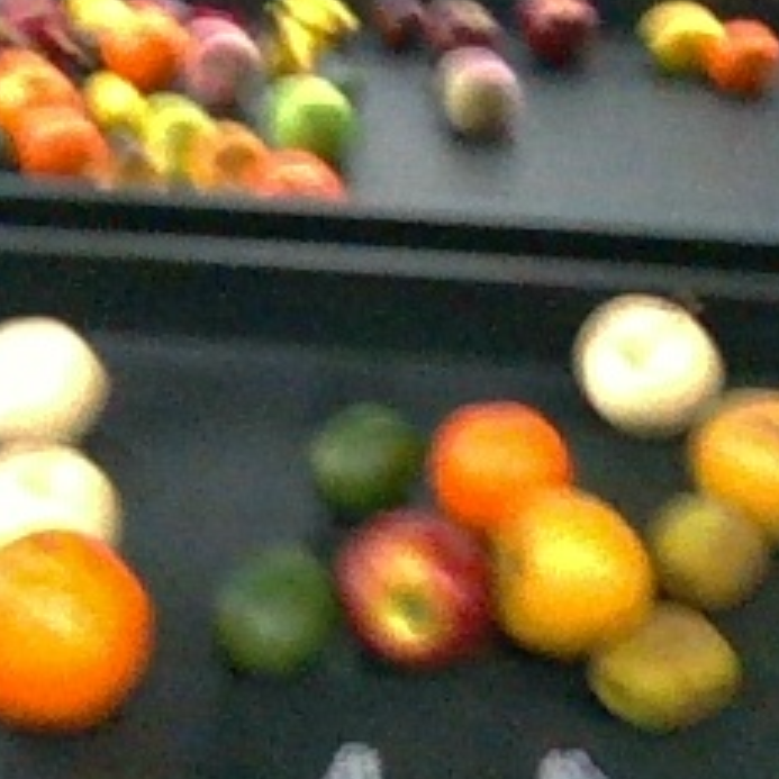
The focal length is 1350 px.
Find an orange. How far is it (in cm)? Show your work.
Location: (52, 618)
Endpoints: (50, 531), (50, 730)
Span in the image = 730 - 531 = 199 px
Real span: about 9.7 cm
Depth = focal length * real span / span in the image = 1350 * 9.7 / 199 = 65.8 cm
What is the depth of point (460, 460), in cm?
80.3
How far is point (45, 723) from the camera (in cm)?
66.4
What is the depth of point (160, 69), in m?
1.595
